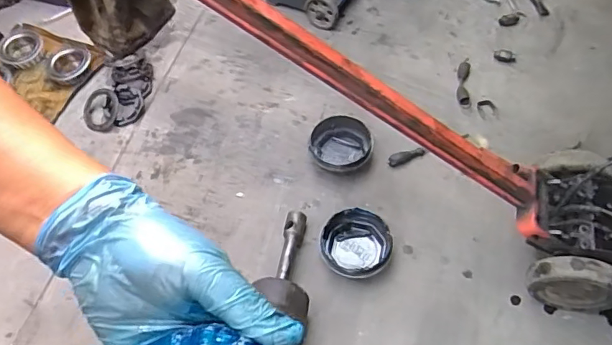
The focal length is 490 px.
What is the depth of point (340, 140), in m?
1.260
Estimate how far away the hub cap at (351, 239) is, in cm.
114.5
